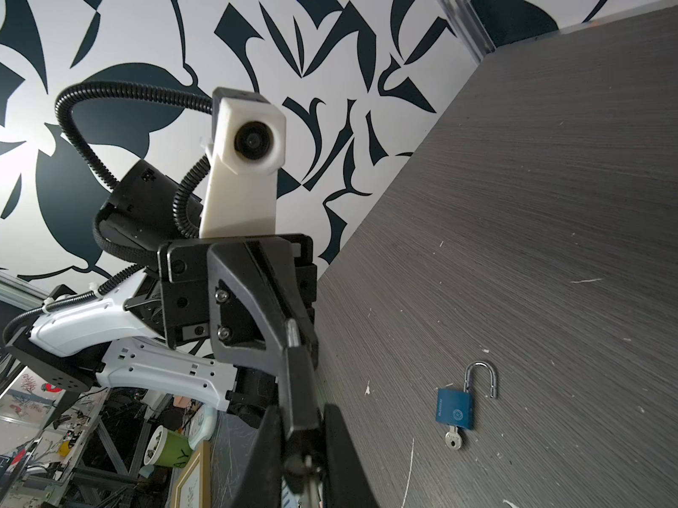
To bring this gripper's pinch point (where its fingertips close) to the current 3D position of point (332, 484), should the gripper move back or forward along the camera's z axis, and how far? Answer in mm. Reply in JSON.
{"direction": "back", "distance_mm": 30}

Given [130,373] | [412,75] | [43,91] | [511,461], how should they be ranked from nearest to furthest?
[511,461] < [130,373] < [43,91] < [412,75]

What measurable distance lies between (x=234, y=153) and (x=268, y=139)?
1.9cm

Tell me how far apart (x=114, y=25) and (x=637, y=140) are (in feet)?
2.555

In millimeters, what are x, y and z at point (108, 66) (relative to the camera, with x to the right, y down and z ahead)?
(-428, -327, 480)

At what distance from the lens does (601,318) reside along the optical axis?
0.989 feet

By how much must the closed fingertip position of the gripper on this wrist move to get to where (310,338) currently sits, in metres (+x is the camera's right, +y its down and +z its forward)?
(0.001, -0.019, 0.023)

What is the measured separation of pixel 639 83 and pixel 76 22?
834mm

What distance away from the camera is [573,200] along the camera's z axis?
0.377 metres

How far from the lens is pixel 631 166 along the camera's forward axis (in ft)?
1.159

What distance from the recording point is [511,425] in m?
0.304

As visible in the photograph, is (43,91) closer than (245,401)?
No

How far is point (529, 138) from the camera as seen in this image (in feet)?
1.540

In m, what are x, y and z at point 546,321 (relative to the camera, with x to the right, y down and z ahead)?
(0.214, 0.067, 0.331)

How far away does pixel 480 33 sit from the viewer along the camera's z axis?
0.681 m

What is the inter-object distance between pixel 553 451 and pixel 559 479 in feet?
0.064

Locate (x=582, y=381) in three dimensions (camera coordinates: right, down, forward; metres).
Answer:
(0.216, 0.108, 0.287)

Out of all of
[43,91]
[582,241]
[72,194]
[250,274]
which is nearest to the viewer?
[250,274]

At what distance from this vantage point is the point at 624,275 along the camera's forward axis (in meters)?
0.307

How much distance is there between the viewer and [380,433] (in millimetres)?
394

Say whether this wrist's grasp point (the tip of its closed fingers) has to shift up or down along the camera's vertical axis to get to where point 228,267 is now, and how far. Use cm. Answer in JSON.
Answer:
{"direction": "up", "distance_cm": 4.5}

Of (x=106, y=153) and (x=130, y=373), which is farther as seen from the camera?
(x=106, y=153)

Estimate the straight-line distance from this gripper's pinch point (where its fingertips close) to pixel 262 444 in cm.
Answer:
2.2

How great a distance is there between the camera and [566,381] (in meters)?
0.294

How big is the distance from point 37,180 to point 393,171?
0.786m

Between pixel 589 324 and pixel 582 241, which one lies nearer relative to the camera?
pixel 589 324

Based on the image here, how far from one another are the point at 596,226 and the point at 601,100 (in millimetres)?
184
